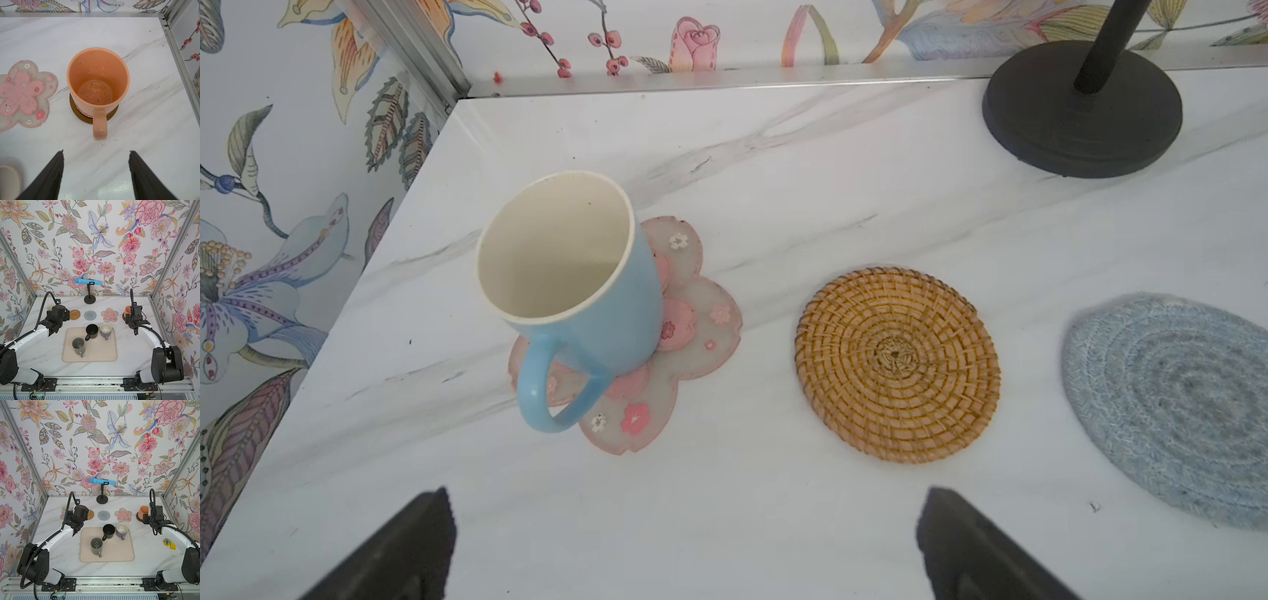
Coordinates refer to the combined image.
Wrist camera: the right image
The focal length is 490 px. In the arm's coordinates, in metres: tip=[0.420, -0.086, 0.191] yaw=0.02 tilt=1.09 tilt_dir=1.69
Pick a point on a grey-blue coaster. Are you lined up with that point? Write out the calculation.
Grey-blue coaster: at (1210, 411)
Where the gripper would land if it went straight down: (753, 576)
Offset right in the picture: about 0.223 m
Offset up in the picture: about 0.057 m
Picture right, in the arm's axes = (cos(yaw), sin(yaw)) = (cos(0.02), sin(0.02)) = (1.000, 0.020)
Picture up, in the arm's axes = (-sin(yaw), cos(yaw)) = (-0.020, 1.000)
Move = offset right * picture right + offset up * picture up = 0.223 * (1.000, 0.020) + 0.057 * (-0.020, 1.000) = (0.222, 0.061) m
New position = tip + move = (0.420, -0.086) + (0.222, 0.061) = (0.642, -0.025) m
Distance to move = sqrt(0.222^2 + 0.061^2) = 0.230 m
Lined up (within 0.02 m)? 0.230 >= 0.02, so no
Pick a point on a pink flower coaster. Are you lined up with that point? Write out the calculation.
Pink flower coaster: at (699, 332)
Where the gripper would land if it went straight down: (753, 576)
Offset right in the picture: about -0.024 m
Offset up in the picture: about 0.124 m
Picture right, in the arm's axes = (cos(yaw), sin(yaw)) = (cos(0.02), sin(0.02)) = (1.000, 0.020)
Picture up, in the arm's axes = (-sin(yaw), cos(yaw)) = (-0.020, 1.000)
Move = offset right * picture right + offset up * picture up = -0.024 * (1.000, 0.020) + 0.124 * (-0.020, 1.000) = (-0.026, 0.124) m
New position = tip + move = (0.420, -0.086) + (-0.026, 0.124) = (0.394, 0.038) m
Distance to move = sqrt((-0.026)^2 + 0.124^2) = 0.127 m
Lined up (within 0.02 m)? 0.127 >= 0.02, so no
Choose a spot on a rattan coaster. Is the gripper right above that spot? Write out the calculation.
Rattan coaster: at (896, 364)
Where the gripper would land if it went straight down: (753, 576)
Offset right in the picture: about 0.090 m
Offset up in the picture: about 0.092 m
Picture right, in the arm's axes = (cos(yaw), sin(yaw)) = (cos(0.02), sin(0.02)) = (1.000, 0.020)
Picture up, in the arm's axes = (-sin(yaw), cos(yaw)) = (-0.020, 1.000)
Move = offset right * picture right + offset up * picture up = 0.090 * (1.000, 0.020) + 0.092 * (-0.020, 1.000) = (0.088, 0.094) m
New position = tip + move = (0.420, -0.086) + (0.088, 0.094) = (0.508, 0.008) m
Distance to move = sqrt(0.088^2 + 0.094^2) = 0.129 m
Lined up (within 0.02 m)? 0.129 >= 0.02, so no
